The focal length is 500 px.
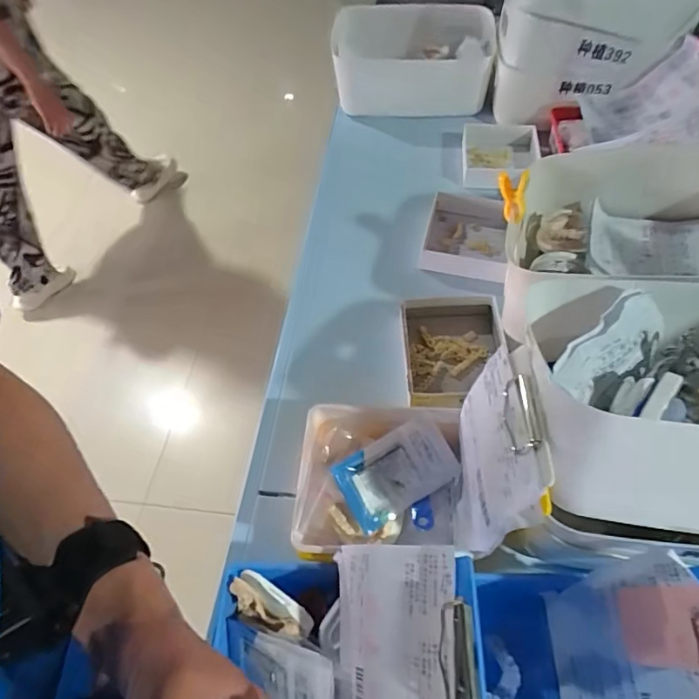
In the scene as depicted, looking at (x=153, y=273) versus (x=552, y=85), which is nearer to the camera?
(x=552, y=85)

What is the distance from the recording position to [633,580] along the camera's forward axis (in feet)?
1.27

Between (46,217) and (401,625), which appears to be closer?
(401,625)

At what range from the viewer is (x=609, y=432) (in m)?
0.32

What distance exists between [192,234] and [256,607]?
148.3cm

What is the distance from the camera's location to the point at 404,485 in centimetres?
50.1

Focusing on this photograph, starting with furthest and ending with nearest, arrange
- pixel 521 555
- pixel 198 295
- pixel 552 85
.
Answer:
pixel 198 295 → pixel 552 85 → pixel 521 555

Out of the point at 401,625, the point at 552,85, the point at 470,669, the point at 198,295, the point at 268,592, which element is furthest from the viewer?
the point at 198,295

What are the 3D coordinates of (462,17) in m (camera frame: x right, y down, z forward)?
(0.148, -0.436, 0.643)

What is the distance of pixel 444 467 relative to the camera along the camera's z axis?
0.52 meters

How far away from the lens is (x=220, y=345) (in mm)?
1792

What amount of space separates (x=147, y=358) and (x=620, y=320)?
174.6cm

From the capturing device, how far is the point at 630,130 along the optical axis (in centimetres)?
60.2

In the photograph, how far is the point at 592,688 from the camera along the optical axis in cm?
43.7

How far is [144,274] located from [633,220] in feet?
5.24

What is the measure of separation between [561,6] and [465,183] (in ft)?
0.80

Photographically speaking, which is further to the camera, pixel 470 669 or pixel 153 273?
pixel 153 273

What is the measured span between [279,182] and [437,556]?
120.6 cm

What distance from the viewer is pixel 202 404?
207.4 cm

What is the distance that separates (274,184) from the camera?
1.40 m

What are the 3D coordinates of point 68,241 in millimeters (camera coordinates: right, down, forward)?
(-871, -335, 1573)

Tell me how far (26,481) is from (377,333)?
0.43 m

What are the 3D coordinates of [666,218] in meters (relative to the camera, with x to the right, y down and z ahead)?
(0.356, -0.148, 0.544)
